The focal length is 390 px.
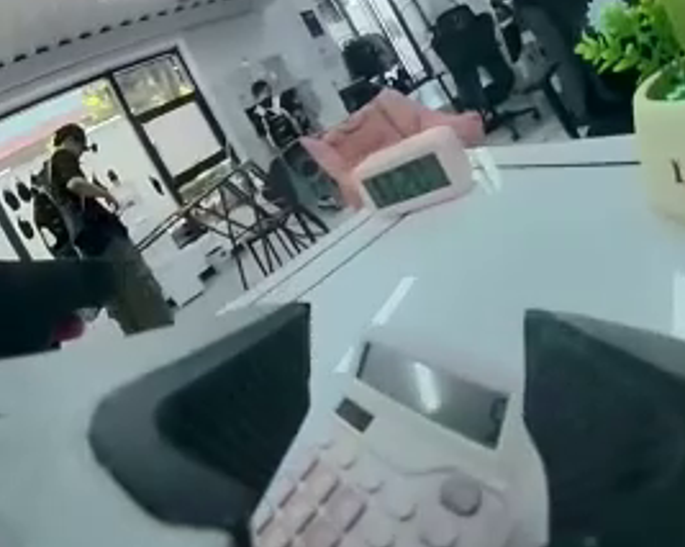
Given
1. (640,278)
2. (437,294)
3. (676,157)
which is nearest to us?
(676,157)

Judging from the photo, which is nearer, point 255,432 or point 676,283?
point 255,432

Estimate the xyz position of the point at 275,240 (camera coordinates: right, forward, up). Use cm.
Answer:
(-51.2, 307.1, 24.4)

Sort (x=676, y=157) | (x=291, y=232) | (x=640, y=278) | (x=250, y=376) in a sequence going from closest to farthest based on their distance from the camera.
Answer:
1. (x=250, y=376)
2. (x=676, y=157)
3. (x=640, y=278)
4. (x=291, y=232)

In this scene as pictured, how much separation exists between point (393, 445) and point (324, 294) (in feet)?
0.735

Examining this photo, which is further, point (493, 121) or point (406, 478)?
point (493, 121)

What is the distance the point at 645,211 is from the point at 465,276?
137 millimetres

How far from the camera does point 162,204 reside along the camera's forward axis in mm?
4245

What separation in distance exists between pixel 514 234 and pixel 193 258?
4242 millimetres

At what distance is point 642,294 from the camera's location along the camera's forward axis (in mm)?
169

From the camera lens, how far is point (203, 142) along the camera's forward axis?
4.541m

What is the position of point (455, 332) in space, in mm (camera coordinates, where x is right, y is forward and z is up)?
(70, 252, -40)

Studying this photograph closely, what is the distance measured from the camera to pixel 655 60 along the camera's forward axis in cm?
16.7

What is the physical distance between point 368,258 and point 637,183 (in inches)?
10.80

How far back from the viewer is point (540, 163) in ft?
1.150

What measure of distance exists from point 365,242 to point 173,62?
4.820 meters

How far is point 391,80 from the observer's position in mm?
4066

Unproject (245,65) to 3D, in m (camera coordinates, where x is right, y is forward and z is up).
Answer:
(-1.275, 4.246, 2.396)

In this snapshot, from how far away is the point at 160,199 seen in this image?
4.266m

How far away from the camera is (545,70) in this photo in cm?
89.3

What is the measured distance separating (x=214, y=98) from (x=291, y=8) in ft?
5.062

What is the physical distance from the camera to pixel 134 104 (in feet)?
13.137

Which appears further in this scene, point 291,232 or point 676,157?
point 291,232
